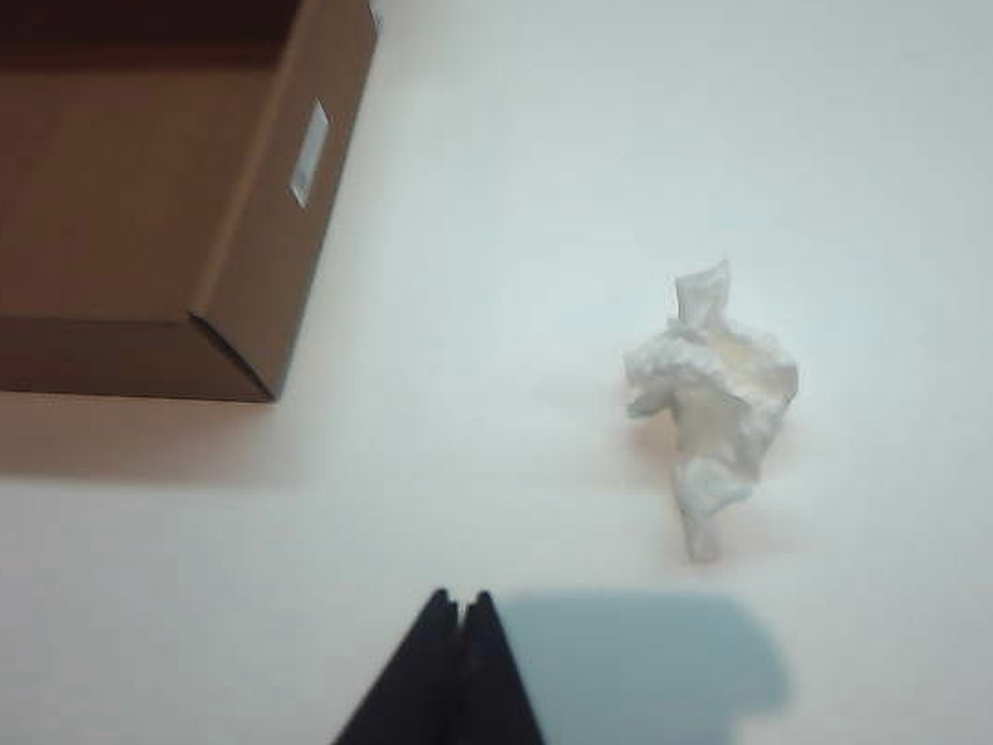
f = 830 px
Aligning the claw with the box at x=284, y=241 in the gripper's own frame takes 9 centimetres to the left and 5 centimetres down.
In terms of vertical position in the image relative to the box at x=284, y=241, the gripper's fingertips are further down.
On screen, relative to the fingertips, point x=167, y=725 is lower.
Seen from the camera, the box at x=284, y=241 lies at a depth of 29 centimetres.
